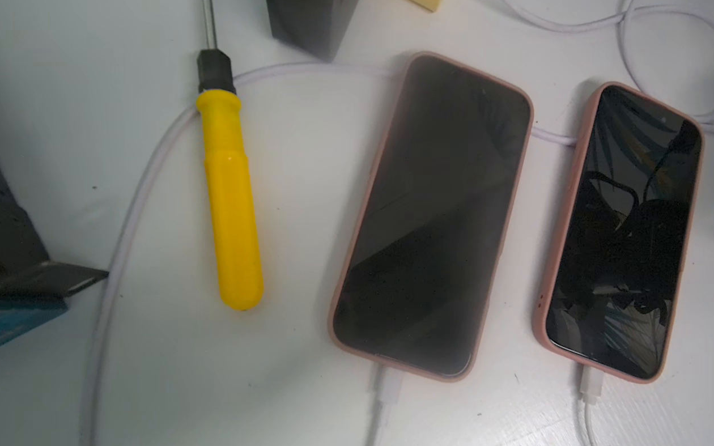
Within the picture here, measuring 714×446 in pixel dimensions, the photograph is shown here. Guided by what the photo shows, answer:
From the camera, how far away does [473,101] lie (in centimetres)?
20.0

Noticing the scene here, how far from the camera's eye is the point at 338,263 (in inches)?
7.43

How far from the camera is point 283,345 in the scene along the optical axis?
178 mm

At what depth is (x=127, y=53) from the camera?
8.10 inches

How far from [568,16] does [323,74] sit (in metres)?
0.157

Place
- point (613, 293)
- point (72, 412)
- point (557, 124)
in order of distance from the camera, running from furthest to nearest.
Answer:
point (557, 124), point (613, 293), point (72, 412)

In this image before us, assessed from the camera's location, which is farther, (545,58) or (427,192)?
(545,58)

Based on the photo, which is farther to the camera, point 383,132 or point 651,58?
point 651,58

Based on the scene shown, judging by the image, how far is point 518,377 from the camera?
7.16 inches

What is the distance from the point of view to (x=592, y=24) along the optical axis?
0.765 feet

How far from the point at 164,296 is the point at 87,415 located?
5.4 cm

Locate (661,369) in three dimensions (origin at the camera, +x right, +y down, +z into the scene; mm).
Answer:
(160, 72, 179)

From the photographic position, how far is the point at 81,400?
167mm

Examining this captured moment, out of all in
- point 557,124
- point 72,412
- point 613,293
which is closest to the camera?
point 72,412

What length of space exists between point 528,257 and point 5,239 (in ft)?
0.757

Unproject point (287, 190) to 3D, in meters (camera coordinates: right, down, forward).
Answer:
(-0.033, -0.014, 0.195)

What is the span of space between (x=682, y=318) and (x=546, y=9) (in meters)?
0.191

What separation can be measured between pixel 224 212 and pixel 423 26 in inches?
5.81

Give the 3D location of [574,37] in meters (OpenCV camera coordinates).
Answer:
(0.135, -0.107, 0.233)

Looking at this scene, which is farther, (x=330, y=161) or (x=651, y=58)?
(x=651, y=58)

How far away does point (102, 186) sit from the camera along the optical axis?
0.189 metres

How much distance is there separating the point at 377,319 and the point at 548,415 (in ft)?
0.332

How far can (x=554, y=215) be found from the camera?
205 millimetres
